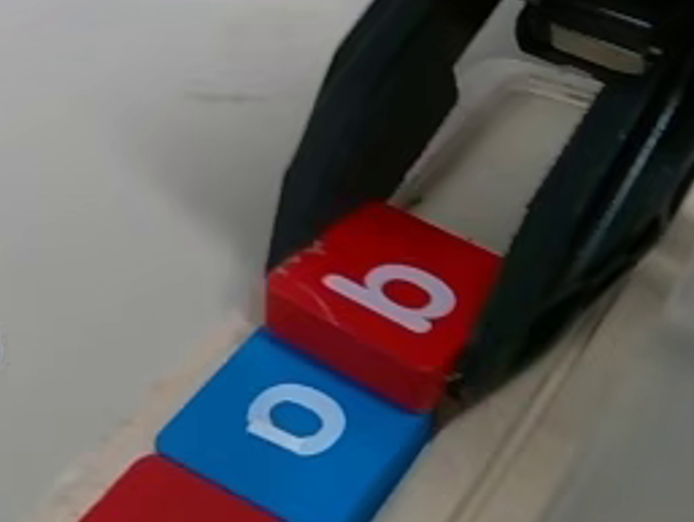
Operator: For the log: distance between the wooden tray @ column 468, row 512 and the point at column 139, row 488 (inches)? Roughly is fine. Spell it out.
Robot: Two inches
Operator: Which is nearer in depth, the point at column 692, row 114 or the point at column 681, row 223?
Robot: The point at column 692, row 114
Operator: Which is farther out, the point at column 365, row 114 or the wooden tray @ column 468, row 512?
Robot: The point at column 365, row 114
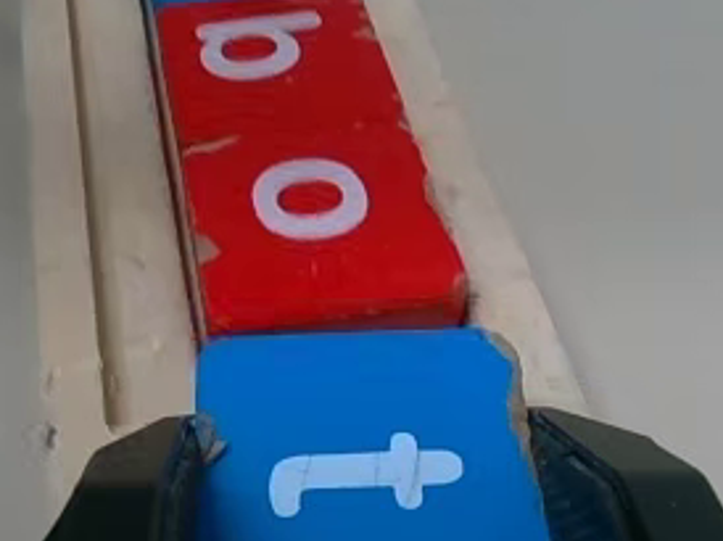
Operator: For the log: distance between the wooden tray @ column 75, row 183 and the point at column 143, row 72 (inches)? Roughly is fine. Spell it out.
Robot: One inch
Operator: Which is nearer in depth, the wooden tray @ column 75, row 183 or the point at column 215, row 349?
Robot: The point at column 215, row 349
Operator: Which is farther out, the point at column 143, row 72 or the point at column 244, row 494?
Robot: The point at column 143, row 72
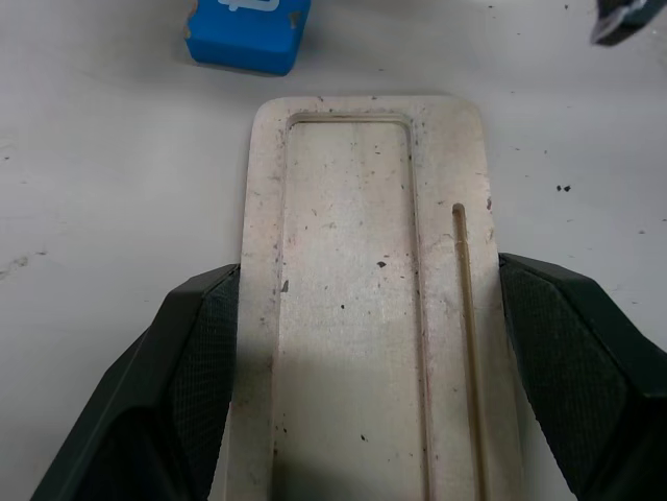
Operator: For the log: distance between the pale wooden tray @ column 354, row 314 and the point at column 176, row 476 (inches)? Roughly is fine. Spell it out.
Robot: Two inches
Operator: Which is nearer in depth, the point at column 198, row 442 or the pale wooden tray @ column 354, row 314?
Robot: The point at column 198, row 442
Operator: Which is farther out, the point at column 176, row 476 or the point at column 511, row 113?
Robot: The point at column 511, row 113
